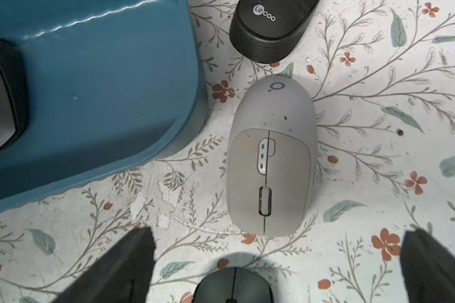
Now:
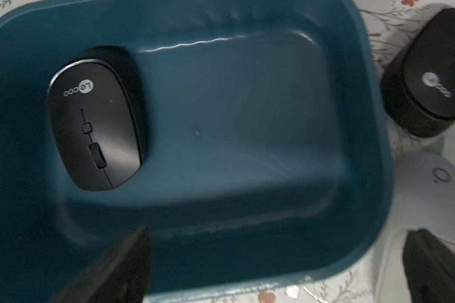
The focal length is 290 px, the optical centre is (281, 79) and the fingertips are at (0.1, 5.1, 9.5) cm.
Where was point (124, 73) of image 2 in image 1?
[1, 53]
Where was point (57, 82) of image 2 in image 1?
out of view
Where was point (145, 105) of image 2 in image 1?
[27, 83]
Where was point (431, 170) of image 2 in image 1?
[269, 85]
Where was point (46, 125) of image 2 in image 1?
out of view
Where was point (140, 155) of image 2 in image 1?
[16, 122]
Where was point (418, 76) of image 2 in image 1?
[250, 9]
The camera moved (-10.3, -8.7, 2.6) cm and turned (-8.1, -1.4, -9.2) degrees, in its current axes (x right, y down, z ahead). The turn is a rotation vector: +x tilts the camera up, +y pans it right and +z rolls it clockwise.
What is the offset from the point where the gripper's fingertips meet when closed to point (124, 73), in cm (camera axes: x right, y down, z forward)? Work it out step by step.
Match in image 1: (1, 53)
Lens distortion: small
With the camera's turn undone = (1, 53) rotated by (8.1, 1.4, 9.2) degrees = (16, -33)
Disparity in x = 16 - 124 = -108 px
Pixels from centre = 16 - 281 = -265 px
Depth = (focal length * move right - pixels from centre * move ahead) / disparity = (290 * (-10.3) - (-265) * 2.6) / (-108) = (-2987 - (-689)) / (-108) = -2298 / (-108) = 21.3 cm
Right of the camera = (x - centre x) * depth / focal length = (124 - 281) * 21.3 / 290 = -11.5 cm
Down from the camera = (y - centre y) * depth / focal length = (73 - 79) * 21.3 / 290 = -0.4 cm
From the fingertips = (right, down, depth) - fingertips = (-11.5, -0.4, 21.3) - (0.1, 5.1, 9.5) = (-11.6, -5.5, 11.8) cm
Between the fingers? no
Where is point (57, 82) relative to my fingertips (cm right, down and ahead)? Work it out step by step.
Match in image 1: out of view, so can't triangulate
Depth by eye: about 20.4 cm
Right of the camera = (x - centre x) * depth / focal length = (57 - 281) * 20.4 / 290 = -15.8 cm
Down from the camera = (y - centre y) * depth / focal length = (82 - 79) * 20.4 / 290 = 0.2 cm
From the fingertips = (right, down, depth) - fingertips = (-15.8, 0.2, 20.4) - (0.1, 5.1, 9.5) = (-15.9, -4.9, 10.9) cm
Between the fingers? no
